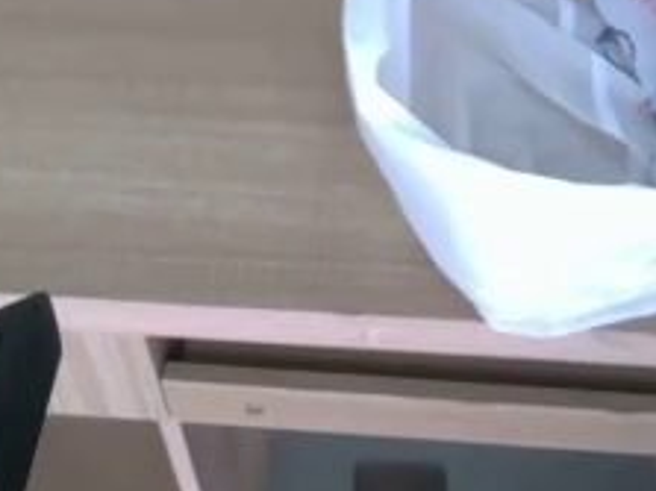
From the lens, the point at <330, 442> is about 1120mm away.
Comparing how far the point at <175, 486> and the point at <580, 224> are from the camera, the nearer is the point at <580, 224>.
Straight-line distance, the point at <175, 486> to the point at <330, 442>: 221mm.
From the viewpoint of this photo, the point at <95, 307> is 450mm away.
Seen from the camera, the point at <107, 204> lies at a depth of 489mm.
Of the point at <604, 1> and the point at <77, 298>, the one farther from the camera is the point at <604, 1>.
The real-world distance between the point at <107, 204> and the point at <77, 298> is approximately 61mm.
